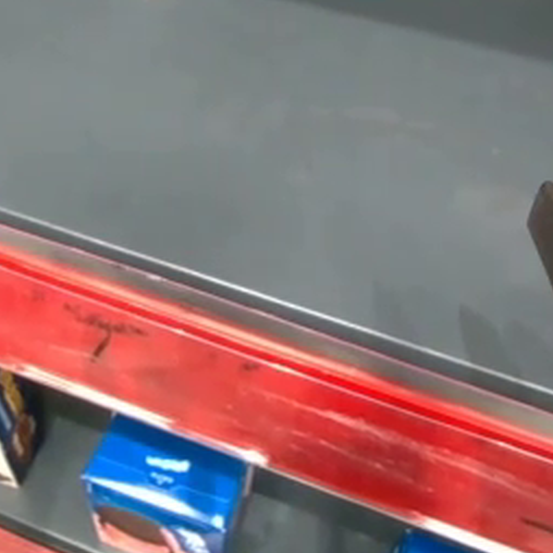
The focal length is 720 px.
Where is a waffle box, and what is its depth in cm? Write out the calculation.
Location: (164, 484)
Endpoints: (88, 468), (234, 525)
Size in the image = sqrt((234 - 88)^2 + (525 - 468)^2) = 157 px
True size ≈ 9.7 cm
Distance = focal length * true size / size in the image = 720 * 9.7 / 157 = 44.5 cm
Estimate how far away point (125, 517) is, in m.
0.469
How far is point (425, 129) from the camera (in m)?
0.239
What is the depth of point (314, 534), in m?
0.545
